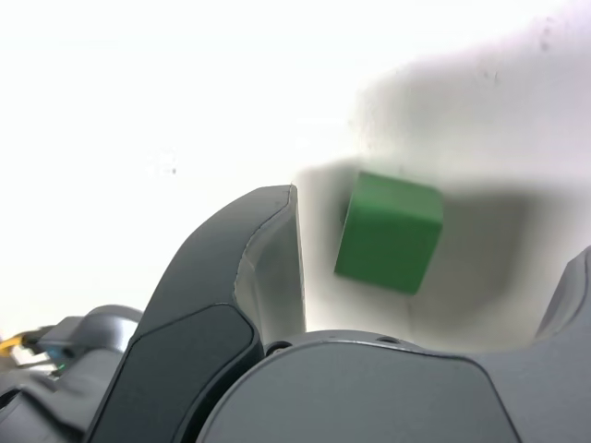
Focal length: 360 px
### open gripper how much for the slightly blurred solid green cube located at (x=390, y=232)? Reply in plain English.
That'd be about 0.041 m.

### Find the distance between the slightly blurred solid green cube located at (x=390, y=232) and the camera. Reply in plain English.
The slightly blurred solid green cube located at (x=390, y=232) sits about 0.154 m away.

